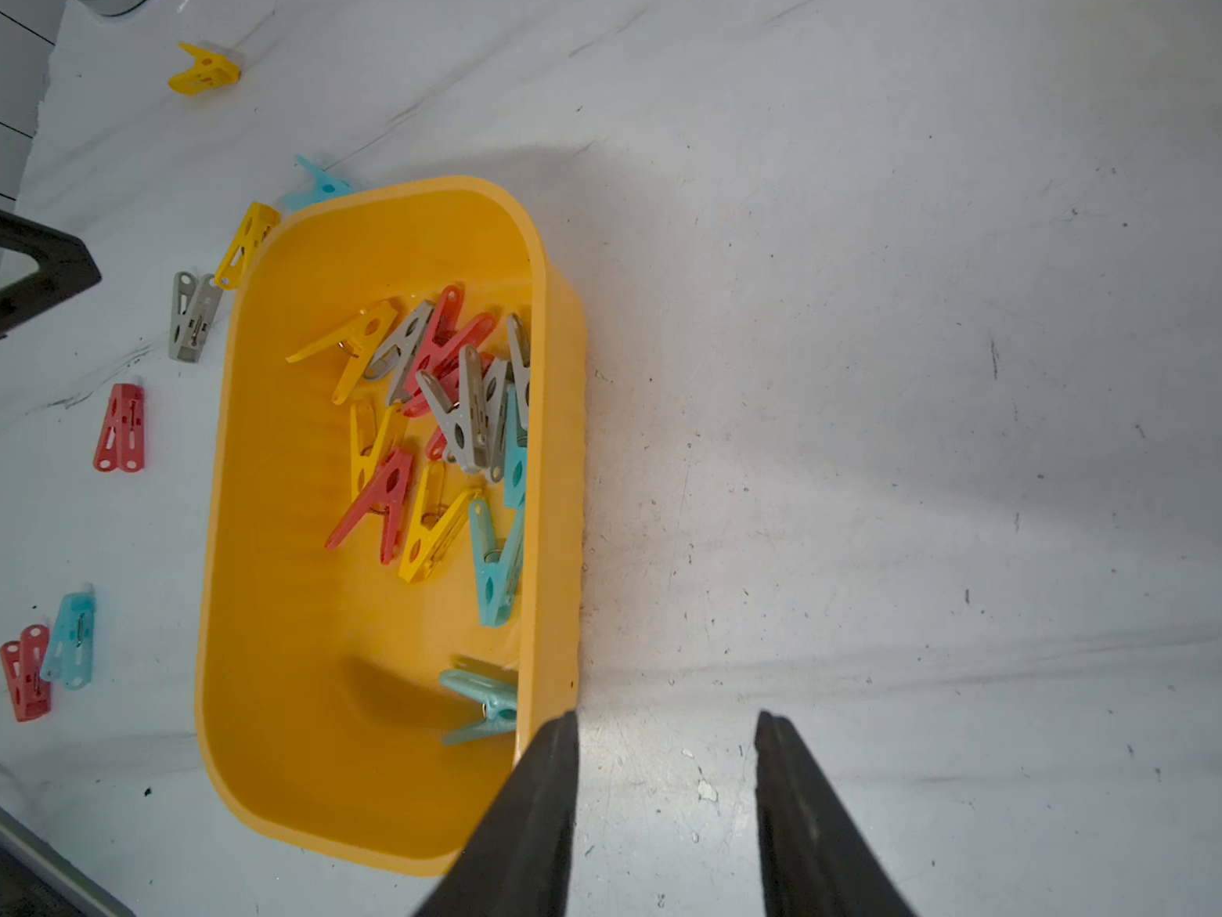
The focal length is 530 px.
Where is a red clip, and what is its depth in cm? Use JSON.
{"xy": [119, 449], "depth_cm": 35.2}
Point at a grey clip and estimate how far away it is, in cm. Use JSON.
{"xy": [197, 295], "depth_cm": 33.9}
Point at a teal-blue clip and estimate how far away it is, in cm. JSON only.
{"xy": [67, 660], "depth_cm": 34.3}
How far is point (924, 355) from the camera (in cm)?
21.5
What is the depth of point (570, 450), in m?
0.222
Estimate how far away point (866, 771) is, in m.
0.205
